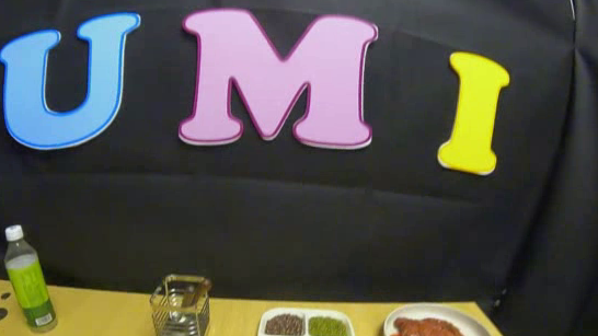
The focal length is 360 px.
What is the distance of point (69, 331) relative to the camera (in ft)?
1.516

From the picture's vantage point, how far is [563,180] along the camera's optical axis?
2.430ft

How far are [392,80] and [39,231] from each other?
2.657 ft

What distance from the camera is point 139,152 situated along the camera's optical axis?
0.636 metres

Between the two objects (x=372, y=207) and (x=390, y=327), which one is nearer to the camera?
(x=390, y=327)

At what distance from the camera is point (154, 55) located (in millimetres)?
613

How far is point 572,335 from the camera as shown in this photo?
0.612m

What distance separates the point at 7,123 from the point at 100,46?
0.908 ft

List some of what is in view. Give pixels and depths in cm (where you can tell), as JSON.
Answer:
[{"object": "metal mesh holder", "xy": [182, 314]}, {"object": "green bottle", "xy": [30, 278], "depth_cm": 43.7}]

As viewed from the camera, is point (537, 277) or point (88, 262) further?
point (537, 277)

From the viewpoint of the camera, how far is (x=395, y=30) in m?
0.660

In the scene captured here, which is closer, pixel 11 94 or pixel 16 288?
pixel 16 288

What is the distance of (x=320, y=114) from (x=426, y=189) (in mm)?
276

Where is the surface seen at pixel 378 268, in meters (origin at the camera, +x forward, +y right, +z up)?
(0.718, 0.171, -0.237)

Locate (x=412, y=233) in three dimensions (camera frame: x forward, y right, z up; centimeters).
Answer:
(71.9, 23.9, -14.8)

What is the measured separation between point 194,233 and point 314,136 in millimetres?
312

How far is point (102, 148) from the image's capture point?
626 millimetres

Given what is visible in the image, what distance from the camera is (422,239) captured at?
72.4 cm
